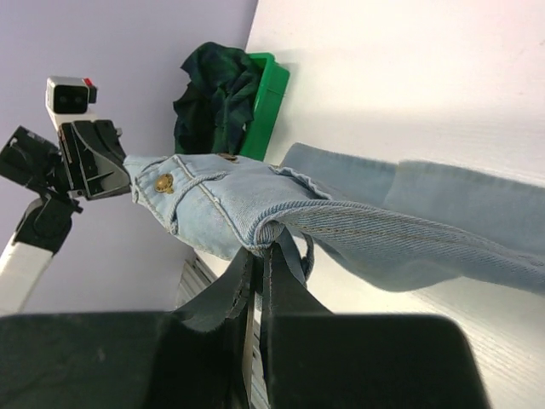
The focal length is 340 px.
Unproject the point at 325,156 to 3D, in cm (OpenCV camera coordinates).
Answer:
(8.7, -7.2, 54.2)

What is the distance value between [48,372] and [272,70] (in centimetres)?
66.0

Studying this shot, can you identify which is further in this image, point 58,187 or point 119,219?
point 119,219

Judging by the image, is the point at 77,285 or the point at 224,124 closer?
the point at 224,124

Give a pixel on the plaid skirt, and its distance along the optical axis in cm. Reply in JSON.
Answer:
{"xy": [214, 89], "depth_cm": 71.2}

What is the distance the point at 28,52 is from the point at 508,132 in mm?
805

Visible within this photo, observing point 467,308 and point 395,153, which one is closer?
point 467,308

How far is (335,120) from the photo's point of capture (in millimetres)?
538

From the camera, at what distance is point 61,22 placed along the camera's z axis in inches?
25.91

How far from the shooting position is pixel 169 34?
0.77 m

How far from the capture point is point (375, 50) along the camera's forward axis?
498 millimetres

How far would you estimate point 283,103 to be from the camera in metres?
0.66

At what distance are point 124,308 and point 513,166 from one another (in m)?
0.92

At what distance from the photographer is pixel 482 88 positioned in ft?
1.22

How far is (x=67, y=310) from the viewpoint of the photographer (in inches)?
32.27

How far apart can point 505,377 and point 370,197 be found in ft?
0.80

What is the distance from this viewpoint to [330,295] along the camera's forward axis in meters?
0.49

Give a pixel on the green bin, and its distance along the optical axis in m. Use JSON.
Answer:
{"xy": [271, 89], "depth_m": 0.647}

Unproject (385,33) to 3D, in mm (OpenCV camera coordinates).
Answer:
(167, -245, 489)
